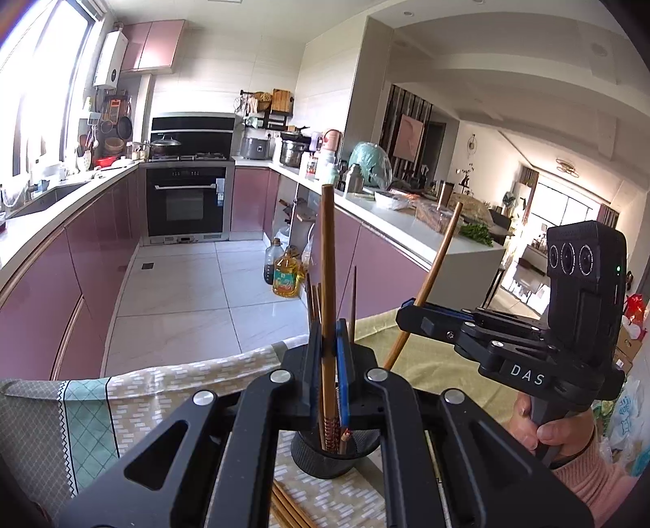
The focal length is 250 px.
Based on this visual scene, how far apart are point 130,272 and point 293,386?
6.963ft

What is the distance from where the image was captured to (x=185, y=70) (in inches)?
65.46

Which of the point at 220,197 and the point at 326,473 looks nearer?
the point at 326,473

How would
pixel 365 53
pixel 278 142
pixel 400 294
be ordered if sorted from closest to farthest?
pixel 400 294
pixel 365 53
pixel 278 142

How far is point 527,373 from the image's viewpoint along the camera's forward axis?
83 mm

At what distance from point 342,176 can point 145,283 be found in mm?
1563

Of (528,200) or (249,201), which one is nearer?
(249,201)

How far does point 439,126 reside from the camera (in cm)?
362.5

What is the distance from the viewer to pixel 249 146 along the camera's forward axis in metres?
2.13

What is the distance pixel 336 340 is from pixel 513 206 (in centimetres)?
713.8

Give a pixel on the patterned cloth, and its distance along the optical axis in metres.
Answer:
[142,390], 0.232 metres

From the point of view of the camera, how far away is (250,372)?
325mm

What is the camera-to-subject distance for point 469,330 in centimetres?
12.6

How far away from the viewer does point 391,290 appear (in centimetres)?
91.7

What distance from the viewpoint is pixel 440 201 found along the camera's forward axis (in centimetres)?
119.8

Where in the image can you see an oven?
(187, 203)

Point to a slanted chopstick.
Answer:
(439, 260)

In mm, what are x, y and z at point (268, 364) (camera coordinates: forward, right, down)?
(345, -86, 151)

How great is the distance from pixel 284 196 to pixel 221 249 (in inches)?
30.86

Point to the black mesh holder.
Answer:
[325,459]

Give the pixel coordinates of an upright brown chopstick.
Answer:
[327, 264]

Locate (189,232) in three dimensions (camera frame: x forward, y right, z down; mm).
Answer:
(2100, -1299, -285)
